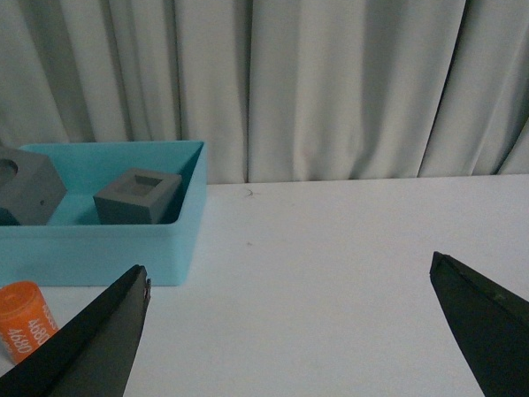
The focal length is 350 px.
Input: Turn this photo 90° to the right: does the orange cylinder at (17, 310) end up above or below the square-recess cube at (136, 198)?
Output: Above.
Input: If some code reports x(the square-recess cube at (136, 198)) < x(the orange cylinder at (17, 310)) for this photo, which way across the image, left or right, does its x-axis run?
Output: Left.
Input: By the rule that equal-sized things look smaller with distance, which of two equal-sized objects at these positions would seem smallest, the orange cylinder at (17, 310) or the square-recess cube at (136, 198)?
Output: The square-recess cube.
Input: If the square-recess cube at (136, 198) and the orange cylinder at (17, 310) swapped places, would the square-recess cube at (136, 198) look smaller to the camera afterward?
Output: No.
